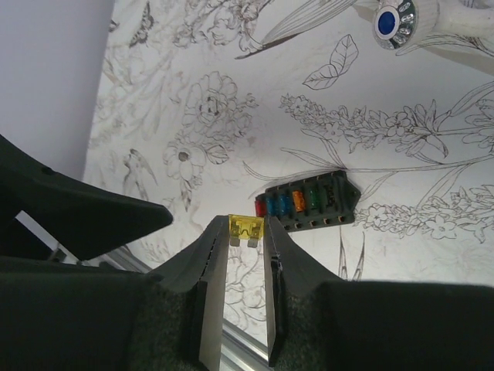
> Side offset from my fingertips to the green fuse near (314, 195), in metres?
0.066 metres right.
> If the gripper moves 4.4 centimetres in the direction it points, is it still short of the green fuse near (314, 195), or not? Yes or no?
Yes.
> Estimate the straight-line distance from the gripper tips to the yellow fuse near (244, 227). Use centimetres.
Roughly 0.6 centimetres.
